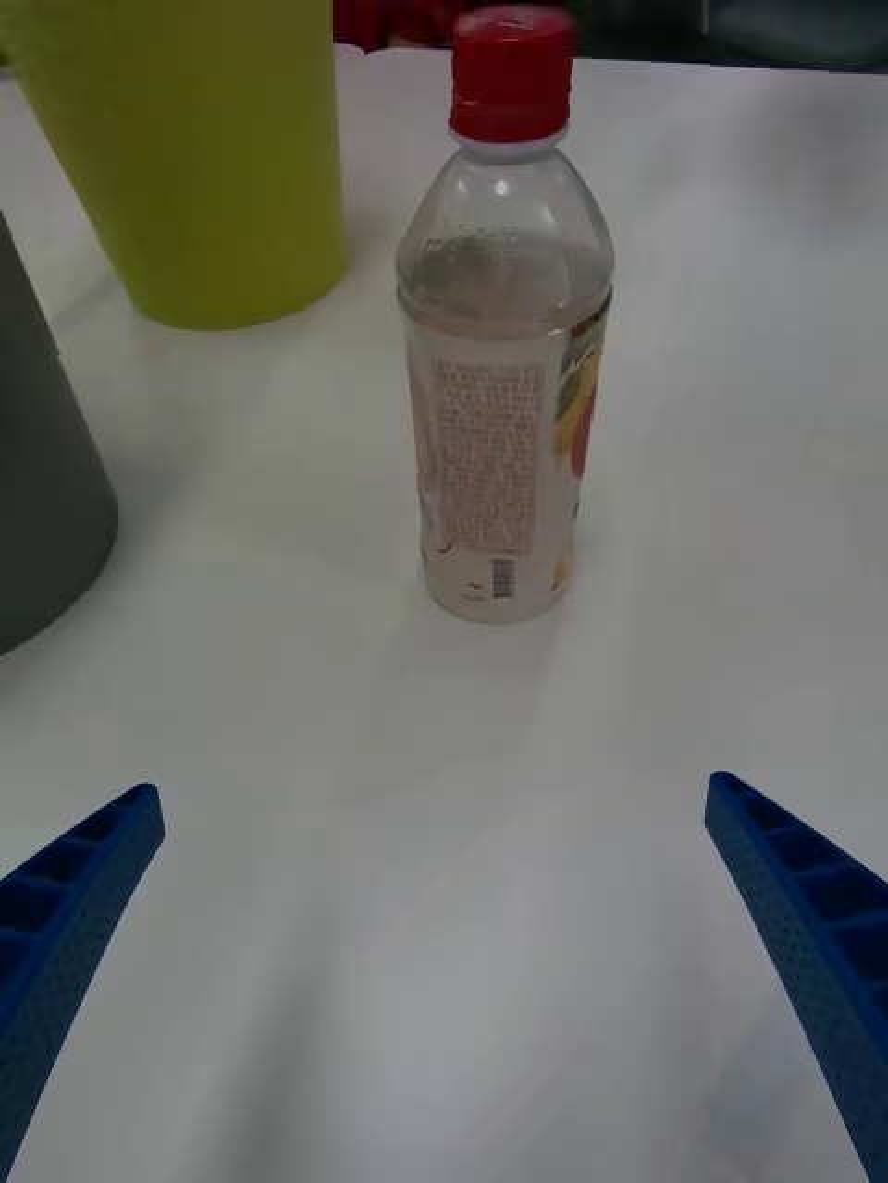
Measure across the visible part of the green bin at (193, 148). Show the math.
True span: about 15.8 cm
Edge pixels: (61, 165), (339, 165)
Span in pixels = 339 - 61 = 278 px
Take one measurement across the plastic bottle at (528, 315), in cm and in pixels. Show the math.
True span: about 6.3 cm
Edge pixels: (402, 315), (607, 315)
Span in pixels = 607 - 402 = 205 px
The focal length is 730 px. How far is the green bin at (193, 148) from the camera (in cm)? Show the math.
Depth = focal length * true span / span in pixels = 730 * 15.8 / 278 = 41.5 cm
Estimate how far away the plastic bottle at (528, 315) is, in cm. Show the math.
Depth = focal length * true span / span in pixels = 730 * 6.3 / 205 = 22.4 cm
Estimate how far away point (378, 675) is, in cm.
29.4
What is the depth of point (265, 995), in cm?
22.4
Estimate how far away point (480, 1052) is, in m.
0.214
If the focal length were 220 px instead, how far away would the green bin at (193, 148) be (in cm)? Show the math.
Depth = focal length * true span / span in pixels = 220 * 15.8 / 278 = 12.5 cm
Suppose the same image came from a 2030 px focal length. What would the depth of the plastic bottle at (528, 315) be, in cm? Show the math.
Depth = focal length * true span / span in pixels = 2030 * 6.3 / 205 = 62.4 cm
